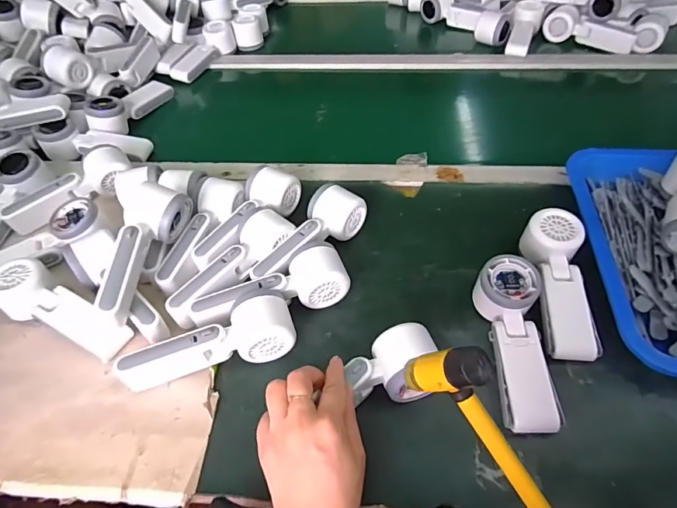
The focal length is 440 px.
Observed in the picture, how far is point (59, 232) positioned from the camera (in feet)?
1.711

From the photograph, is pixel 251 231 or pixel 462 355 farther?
pixel 251 231

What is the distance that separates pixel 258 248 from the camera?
50.5cm

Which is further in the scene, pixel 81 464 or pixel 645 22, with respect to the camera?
pixel 645 22

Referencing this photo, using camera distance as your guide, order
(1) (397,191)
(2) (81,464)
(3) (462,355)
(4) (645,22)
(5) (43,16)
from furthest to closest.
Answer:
1. (4) (645,22)
2. (5) (43,16)
3. (1) (397,191)
4. (2) (81,464)
5. (3) (462,355)

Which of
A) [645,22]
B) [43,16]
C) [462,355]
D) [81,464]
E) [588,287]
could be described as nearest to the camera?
[462,355]

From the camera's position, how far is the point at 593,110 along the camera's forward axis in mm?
1373

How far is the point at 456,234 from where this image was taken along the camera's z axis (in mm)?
562

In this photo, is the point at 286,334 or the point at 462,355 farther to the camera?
the point at 286,334

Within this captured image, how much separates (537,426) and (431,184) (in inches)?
13.37

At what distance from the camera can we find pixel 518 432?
38.4 cm

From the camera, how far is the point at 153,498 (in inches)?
14.73

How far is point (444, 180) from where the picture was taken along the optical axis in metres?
0.616

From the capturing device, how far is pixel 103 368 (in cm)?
44.7

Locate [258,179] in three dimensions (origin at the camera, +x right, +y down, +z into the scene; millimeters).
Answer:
(-101, -94, 557)

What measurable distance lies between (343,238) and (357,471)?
0.277 meters

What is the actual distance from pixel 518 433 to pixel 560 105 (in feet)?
4.600

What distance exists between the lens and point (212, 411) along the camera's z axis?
0.418 meters

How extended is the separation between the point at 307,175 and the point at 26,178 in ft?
1.271

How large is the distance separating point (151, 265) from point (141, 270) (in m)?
0.014

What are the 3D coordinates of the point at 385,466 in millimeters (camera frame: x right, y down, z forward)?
(44, 200, 413)

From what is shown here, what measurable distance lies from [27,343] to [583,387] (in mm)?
574

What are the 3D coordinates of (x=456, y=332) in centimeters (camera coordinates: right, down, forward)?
(12.3, 8.3, 46.0)
